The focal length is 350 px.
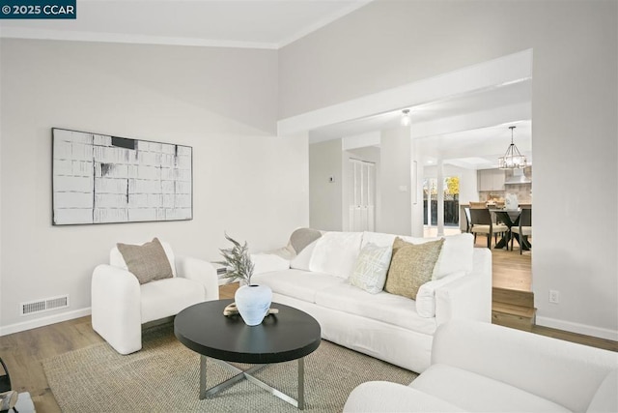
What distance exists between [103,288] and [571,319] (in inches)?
150

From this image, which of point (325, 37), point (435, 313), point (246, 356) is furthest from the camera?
point (325, 37)

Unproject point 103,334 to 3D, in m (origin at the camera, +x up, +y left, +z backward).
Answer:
(-1.01, 1.62, -2.77)

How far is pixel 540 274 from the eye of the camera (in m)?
3.10

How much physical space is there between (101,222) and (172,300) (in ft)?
4.70

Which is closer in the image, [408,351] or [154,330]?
[408,351]

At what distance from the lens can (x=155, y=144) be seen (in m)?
4.03

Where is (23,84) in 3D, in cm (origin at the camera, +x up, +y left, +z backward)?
(110, 259, -317)

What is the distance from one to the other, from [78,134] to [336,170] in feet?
17.9

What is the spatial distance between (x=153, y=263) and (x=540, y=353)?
9.42 ft

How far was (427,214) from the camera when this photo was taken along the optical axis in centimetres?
1163

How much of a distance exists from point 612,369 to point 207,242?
4.15m

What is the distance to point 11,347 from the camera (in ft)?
9.02

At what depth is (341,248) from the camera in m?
3.26

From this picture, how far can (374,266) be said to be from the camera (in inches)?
105

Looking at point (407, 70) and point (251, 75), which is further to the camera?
point (251, 75)

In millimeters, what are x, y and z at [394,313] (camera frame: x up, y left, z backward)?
(-700, -558, -2287)

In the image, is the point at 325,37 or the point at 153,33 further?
the point at 325,37

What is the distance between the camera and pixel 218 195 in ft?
15.3

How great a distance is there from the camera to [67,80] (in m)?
3.41

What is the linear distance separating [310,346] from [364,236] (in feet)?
5.12

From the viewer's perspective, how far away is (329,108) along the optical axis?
4711 millimetres

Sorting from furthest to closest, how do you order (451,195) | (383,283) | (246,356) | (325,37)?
(451,195) > (325,37) > (383,283) > (246,356)
